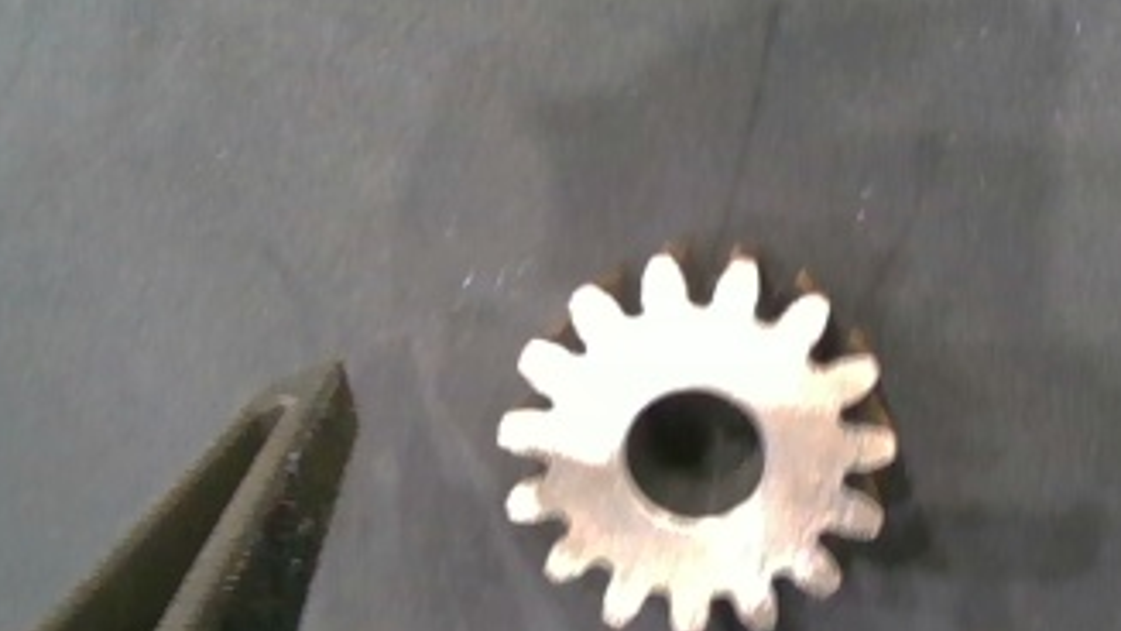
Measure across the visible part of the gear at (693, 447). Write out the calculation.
True span ≈ 4.3 cm
Opposite edges: (505, 447), (893, 447)
Span in pixels = 893 - 505 = 388 px
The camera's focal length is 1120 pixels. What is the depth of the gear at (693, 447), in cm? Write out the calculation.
Depth = focal length · true span / span in pixels = 1120 · 4.3 / 388 = 12.4 cm
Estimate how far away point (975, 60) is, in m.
0.129
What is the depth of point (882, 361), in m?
0.139
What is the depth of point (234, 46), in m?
0.134
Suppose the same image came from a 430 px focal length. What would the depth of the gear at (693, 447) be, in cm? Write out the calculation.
Depth = focal length · true span / span in pixels = 430 · 4.3 / 388 = 4.8 cm
